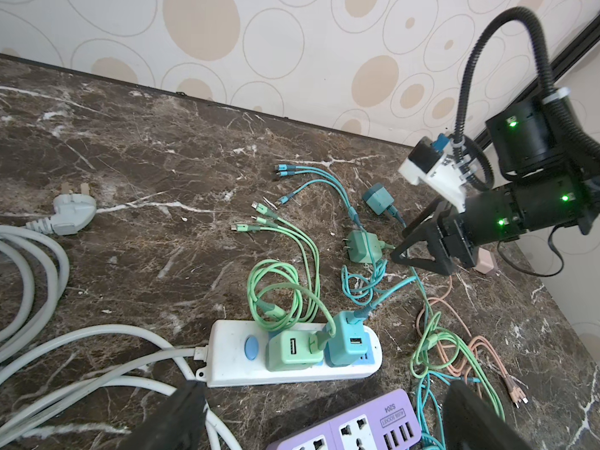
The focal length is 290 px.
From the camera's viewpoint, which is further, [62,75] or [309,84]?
[309,84]

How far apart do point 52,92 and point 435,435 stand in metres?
0.610

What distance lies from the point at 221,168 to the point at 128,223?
0.143 m

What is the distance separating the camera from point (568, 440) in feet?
1.288

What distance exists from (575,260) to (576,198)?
53.0 centimetres

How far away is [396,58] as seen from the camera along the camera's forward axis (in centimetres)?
56.2

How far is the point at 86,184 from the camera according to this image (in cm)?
31.2

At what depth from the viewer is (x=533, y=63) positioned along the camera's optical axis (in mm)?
638

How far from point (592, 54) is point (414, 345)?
75.1cm

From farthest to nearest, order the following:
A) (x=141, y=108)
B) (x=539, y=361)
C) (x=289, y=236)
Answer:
(x=539, y=361) > (x=141, y=108) > (x=289, y=236)

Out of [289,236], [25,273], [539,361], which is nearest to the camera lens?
[25,273]

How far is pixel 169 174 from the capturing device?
0.384 meters

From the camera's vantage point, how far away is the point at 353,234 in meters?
0.422

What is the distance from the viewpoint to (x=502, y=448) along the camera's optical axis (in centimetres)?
6.0

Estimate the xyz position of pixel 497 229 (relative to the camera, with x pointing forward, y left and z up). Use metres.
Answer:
(0.304, -0.223, -0.005)

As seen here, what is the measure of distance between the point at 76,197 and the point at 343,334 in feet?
0.924

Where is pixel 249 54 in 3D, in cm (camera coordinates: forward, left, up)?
(49.3, 8.2, 26.4)

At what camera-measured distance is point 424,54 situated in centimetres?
56.6

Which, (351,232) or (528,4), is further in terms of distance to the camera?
(528,4)

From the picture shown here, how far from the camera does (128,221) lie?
329mm

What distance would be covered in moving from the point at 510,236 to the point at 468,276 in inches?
9.38

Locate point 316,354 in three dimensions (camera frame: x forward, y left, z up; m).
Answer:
(0.245, -0.015, -0.106)

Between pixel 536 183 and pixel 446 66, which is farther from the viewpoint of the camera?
pixel 446 66
